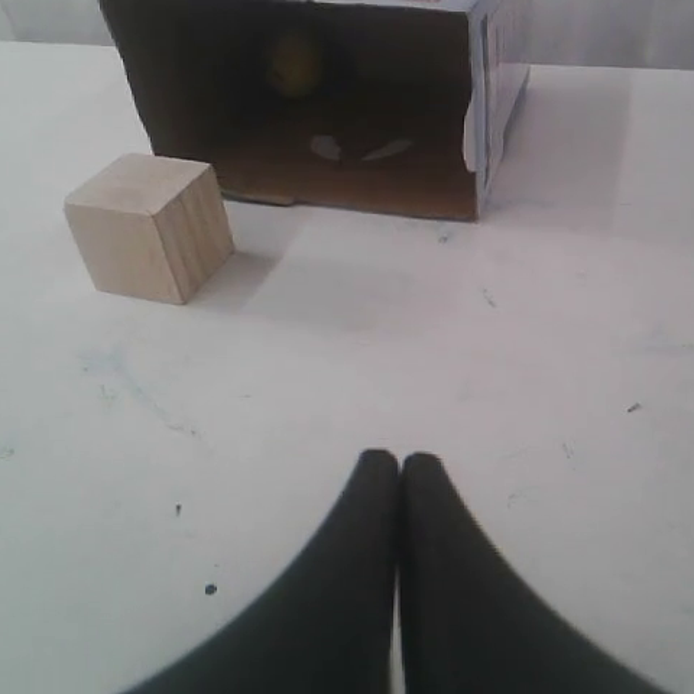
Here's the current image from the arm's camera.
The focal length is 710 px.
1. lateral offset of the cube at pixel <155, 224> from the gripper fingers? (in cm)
12.6 cm left, more or less.
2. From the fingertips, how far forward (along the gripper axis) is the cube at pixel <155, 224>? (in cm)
27.3 cm in the pointing direction.
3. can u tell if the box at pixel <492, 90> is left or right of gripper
Should be right.
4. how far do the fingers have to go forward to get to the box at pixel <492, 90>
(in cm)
Around 37.6 cm to go.
